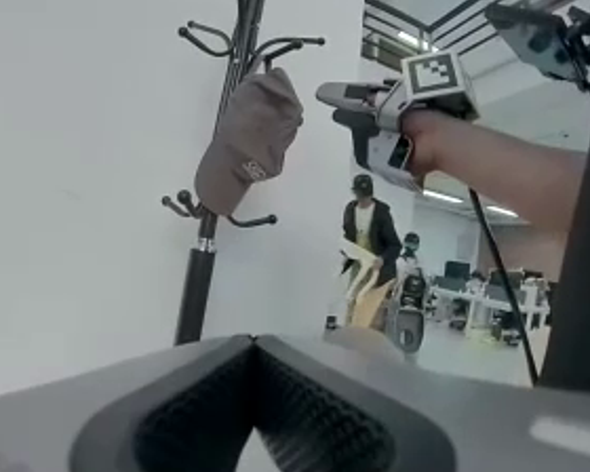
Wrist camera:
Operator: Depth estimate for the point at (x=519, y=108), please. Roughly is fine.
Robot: About 2617 mm.
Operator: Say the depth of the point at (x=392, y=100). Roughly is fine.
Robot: About 356 mm.
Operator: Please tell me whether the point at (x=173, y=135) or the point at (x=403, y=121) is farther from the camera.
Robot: The point at (x=173, y=135).
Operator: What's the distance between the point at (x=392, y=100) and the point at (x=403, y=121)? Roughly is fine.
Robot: About 29 mm.
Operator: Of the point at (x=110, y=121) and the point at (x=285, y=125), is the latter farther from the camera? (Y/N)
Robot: N.
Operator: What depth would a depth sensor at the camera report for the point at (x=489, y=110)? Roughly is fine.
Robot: About 2785 mm.
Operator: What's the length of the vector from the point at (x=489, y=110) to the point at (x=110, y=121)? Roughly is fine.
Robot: About 3308 mm.
